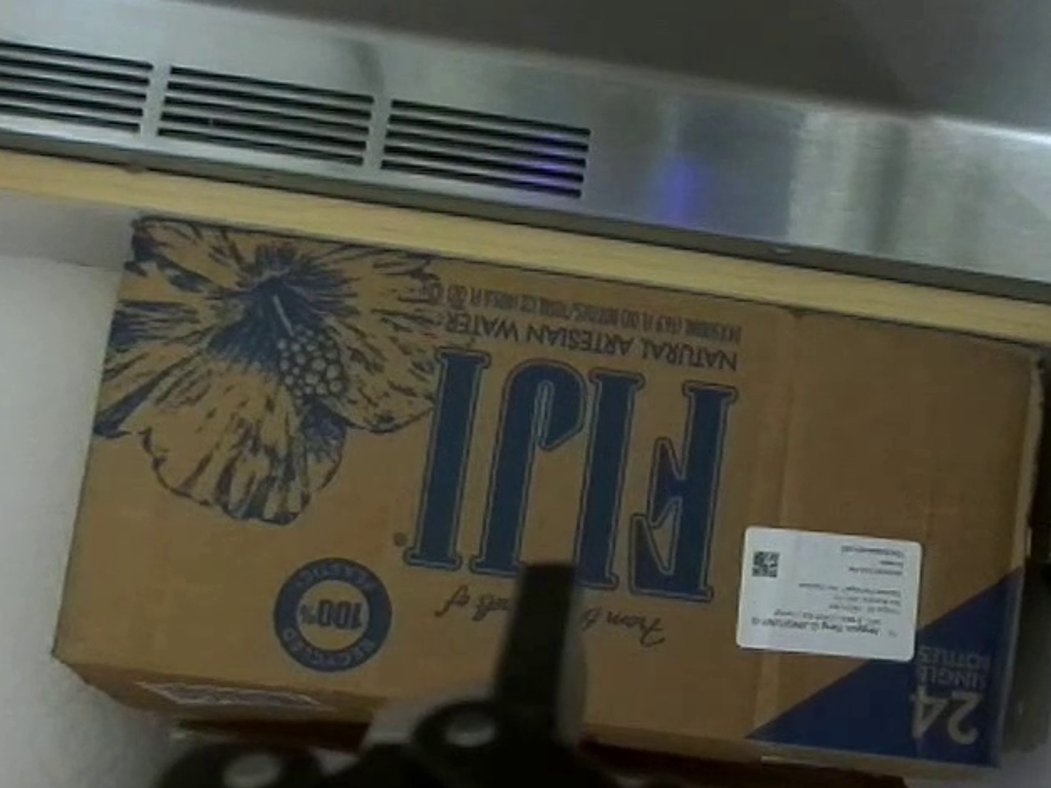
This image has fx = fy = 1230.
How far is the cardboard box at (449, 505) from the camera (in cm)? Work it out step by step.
Physical size ~ 38.9 cm
Edge pixels: (92, 457), (1020, 583)
Size in the image = sqrt((1020 - 92)**2 + (583 - 457)**2) = 937 px
Distance from the camera = focal length * physical size / size in the image = 1230 * 38.9 / 937 = 51.1 cm
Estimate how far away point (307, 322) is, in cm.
51.5
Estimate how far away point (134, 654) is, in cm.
49.5
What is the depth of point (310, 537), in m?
0.504
